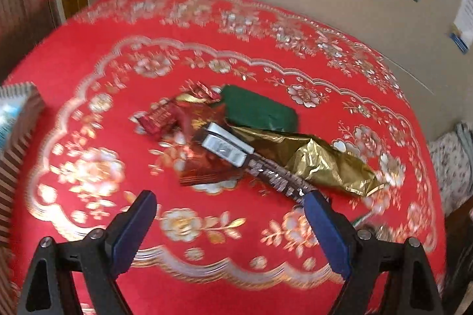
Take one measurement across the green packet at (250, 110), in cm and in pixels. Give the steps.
Physical span ≈ 8.7 cm
Edges: (222, 100), (297, 127)
Apparent span = √((297 - 222)² + (127 - 100)²) = 80 px
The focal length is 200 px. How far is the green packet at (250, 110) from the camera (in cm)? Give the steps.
Depth = focal length × physical span / apparent span = 200 × 8.7 / 80 = 21.7 cm
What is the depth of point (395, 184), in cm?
20.7
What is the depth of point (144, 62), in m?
0.233
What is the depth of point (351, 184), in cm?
16.6
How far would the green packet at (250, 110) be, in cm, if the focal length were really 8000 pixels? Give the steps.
Depth = focal length × physical span / apparent span = 8000 × 8.7 / 80 = 870.0 cm
